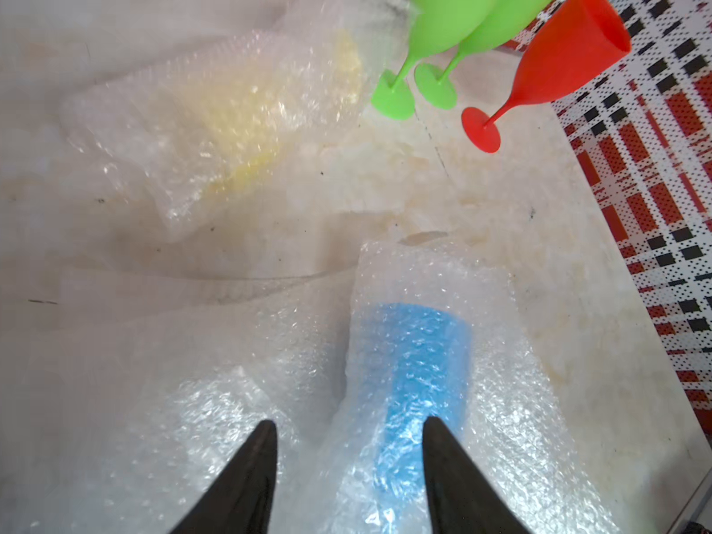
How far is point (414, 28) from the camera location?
0.297 meters

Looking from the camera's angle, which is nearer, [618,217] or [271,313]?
[271,313]

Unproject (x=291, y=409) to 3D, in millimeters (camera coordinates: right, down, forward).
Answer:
(-48, 100, 224)

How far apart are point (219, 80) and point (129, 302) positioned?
0.151 metres

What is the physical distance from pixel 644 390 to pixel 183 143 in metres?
0.616

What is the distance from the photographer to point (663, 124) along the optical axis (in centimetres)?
51.3

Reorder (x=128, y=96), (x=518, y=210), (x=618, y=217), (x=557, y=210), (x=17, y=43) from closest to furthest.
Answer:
(x=128, y=96)
(x=17, y=43)
(x=518, y=210)
(x=557, y=210)
(x=618, y=217)

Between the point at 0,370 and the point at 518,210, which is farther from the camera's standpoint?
the point at 518,210

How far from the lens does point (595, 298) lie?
0.451 meters

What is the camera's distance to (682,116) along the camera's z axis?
493 millimetres

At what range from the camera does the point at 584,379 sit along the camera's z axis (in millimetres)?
388

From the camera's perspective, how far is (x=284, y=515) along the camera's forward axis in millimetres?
201

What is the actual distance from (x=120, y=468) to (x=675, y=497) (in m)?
0.613

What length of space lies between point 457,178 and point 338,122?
0.708 ft

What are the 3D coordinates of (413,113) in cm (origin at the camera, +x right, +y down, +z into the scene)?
(7.5, -18.9, 39.4)

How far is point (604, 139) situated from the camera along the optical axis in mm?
582

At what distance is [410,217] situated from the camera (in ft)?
1.113
